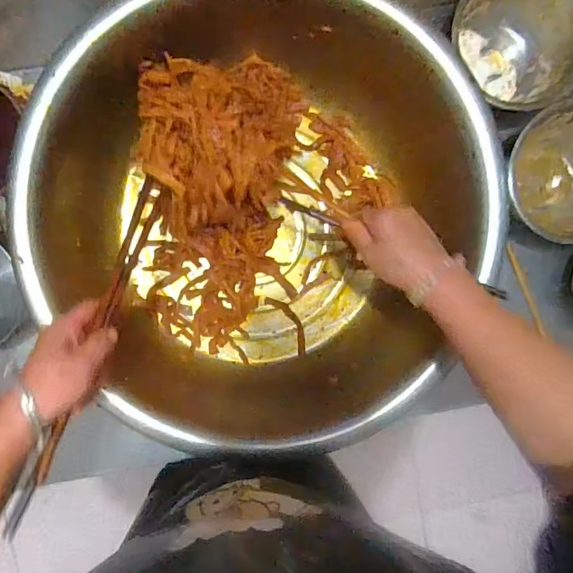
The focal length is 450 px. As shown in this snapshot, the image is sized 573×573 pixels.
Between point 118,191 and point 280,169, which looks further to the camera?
point 280,169

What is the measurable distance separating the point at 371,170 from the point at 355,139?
4.8 cm

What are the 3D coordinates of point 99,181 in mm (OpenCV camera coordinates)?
(-244, -135, 569)

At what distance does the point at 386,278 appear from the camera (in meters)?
0.469

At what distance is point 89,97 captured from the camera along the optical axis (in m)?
0.524

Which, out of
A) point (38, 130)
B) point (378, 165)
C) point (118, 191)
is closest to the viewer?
point (38, 130)

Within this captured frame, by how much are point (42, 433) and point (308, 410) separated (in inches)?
16.41

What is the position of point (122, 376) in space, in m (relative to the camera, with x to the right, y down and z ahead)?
(-0.240, 0.133, 0.624)

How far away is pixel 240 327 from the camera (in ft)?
2.177

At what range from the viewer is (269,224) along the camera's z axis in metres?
0.641

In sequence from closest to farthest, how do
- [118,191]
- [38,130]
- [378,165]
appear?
1. [38,130]
2. [118,191]
3. [378,165]

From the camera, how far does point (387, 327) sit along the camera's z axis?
2.217ft

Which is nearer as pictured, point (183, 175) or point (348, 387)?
point (183, 175)

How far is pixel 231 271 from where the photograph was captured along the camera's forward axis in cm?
64.5

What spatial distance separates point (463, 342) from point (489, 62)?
0.478 meters

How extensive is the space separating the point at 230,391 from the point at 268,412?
0.069 m

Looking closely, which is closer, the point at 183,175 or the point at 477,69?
the point at 183,175

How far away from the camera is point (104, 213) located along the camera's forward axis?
0.581 metres

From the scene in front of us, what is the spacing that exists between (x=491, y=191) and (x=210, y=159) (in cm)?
32.5

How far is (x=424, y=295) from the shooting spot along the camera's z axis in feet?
1.448

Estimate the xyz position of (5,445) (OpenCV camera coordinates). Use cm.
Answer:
(-21.5, 12.2, 31.7)

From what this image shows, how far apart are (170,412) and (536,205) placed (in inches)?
25.17

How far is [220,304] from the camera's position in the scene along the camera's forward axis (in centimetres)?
65.3
